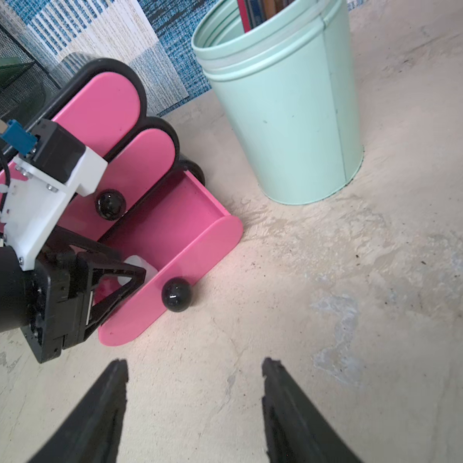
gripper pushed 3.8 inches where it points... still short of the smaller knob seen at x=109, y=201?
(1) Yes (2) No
(1) Yes
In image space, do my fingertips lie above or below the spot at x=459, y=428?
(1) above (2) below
(1) above
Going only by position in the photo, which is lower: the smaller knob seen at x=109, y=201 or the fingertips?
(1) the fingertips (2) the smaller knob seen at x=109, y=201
(1) the fingertips
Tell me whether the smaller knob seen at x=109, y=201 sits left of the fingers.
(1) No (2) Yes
(2) Yes
